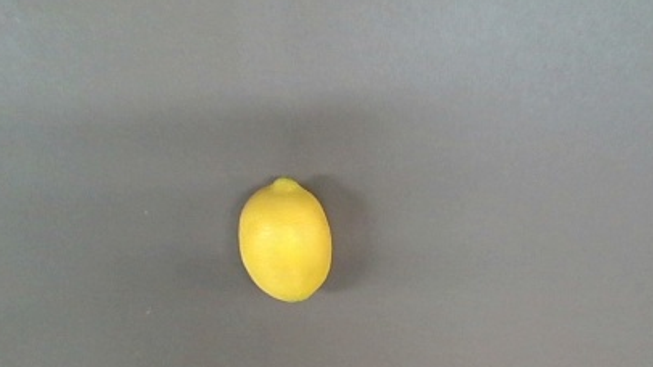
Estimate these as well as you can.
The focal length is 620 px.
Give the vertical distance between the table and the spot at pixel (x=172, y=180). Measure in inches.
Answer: 0.0 inches.
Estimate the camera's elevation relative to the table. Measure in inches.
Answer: 18.5 inches.
